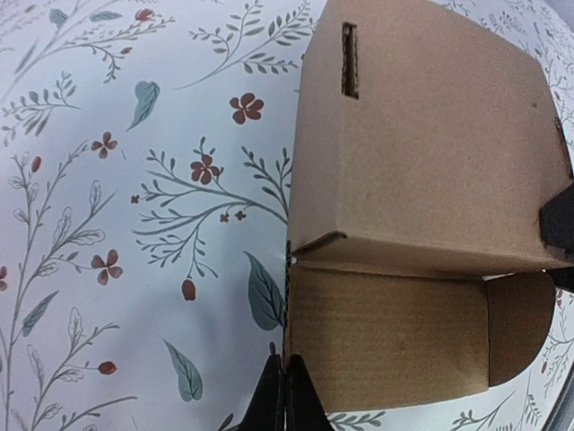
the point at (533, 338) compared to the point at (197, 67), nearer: the point at (533, 338)
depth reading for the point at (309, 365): 10.5 centimeters
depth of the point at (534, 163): 8.7 centimeters
